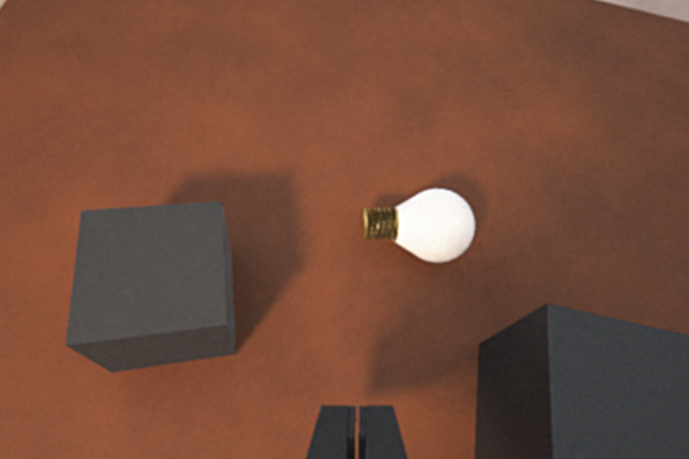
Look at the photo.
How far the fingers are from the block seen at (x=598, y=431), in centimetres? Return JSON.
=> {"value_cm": 7.9}
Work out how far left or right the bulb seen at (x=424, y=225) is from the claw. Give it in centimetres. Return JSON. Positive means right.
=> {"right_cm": 3.1}
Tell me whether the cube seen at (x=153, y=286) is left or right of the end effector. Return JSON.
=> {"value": "left"}
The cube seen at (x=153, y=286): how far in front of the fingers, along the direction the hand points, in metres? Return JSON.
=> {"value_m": 0.006}
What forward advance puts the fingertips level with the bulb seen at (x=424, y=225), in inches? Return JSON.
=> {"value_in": 2.3}
